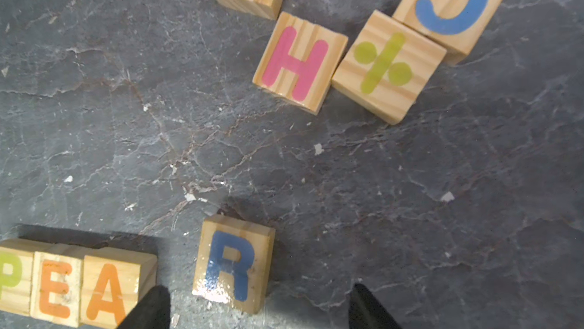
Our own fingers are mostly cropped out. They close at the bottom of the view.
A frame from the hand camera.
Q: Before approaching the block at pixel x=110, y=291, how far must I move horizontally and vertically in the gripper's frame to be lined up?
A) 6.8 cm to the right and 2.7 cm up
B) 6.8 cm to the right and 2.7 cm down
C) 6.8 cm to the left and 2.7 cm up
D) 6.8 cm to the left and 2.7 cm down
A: D
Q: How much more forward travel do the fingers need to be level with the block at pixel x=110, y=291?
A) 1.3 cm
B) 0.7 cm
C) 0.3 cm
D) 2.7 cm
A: D
